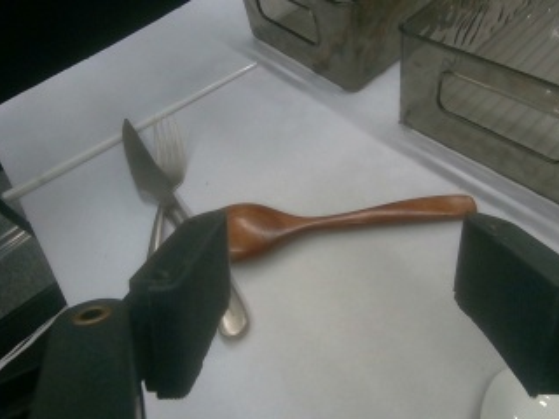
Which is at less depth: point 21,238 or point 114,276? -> Point 114,276
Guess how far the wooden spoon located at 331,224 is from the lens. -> Roughly 9.3 inches
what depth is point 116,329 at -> Roughly 2.5 inches
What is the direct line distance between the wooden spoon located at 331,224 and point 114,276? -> Roughly 5.9 inches
